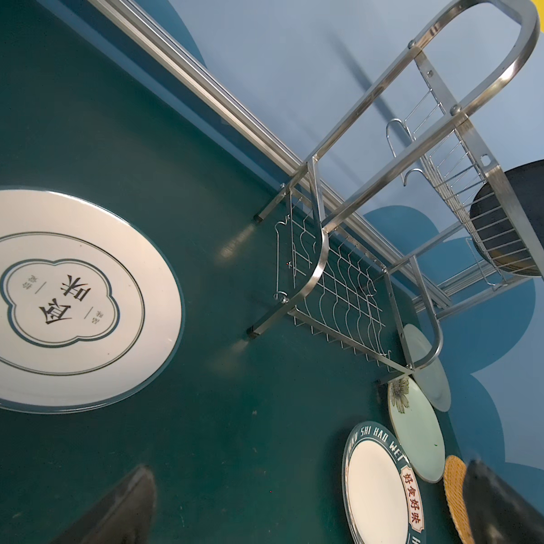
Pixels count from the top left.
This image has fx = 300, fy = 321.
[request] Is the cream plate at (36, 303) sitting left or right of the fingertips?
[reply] left
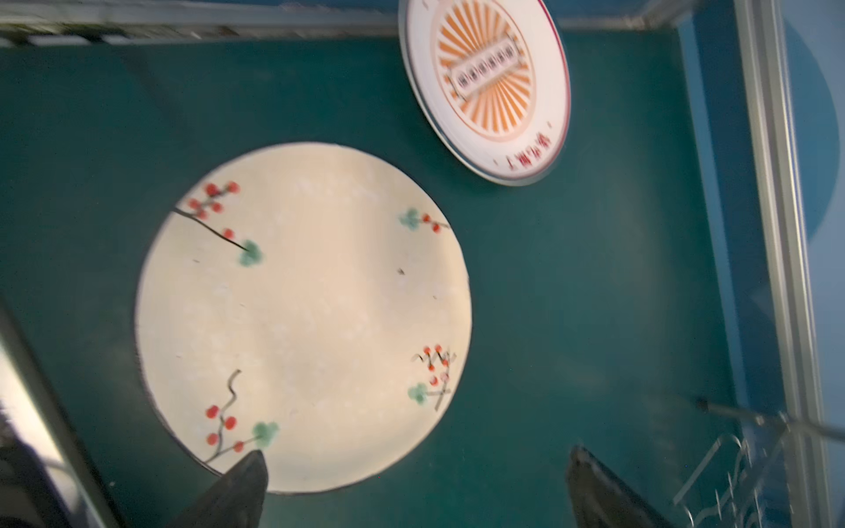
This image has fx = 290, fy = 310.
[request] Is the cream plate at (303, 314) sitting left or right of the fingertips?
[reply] left
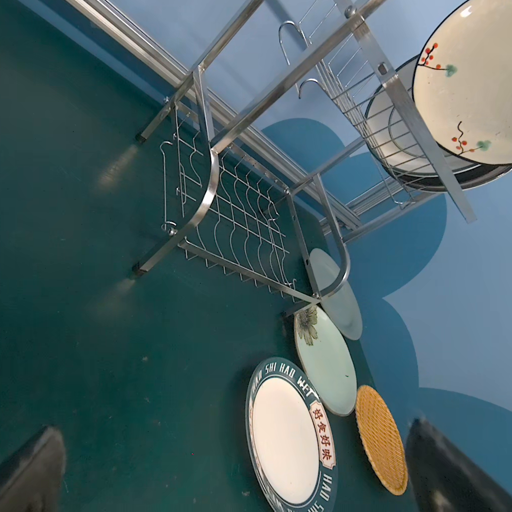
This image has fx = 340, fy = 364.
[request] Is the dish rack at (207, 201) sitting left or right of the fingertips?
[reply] left
